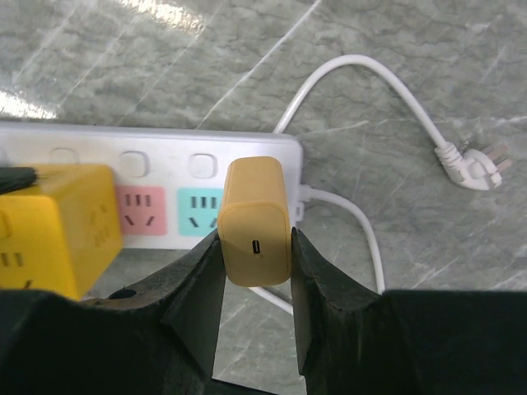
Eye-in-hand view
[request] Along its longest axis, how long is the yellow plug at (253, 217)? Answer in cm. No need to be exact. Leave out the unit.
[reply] 6
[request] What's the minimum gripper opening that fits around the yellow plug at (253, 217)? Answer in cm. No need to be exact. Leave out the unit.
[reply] 3
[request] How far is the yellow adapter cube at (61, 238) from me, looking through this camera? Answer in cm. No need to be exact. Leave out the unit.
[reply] 15
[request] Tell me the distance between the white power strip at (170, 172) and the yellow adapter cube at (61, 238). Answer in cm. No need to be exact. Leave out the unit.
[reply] 7
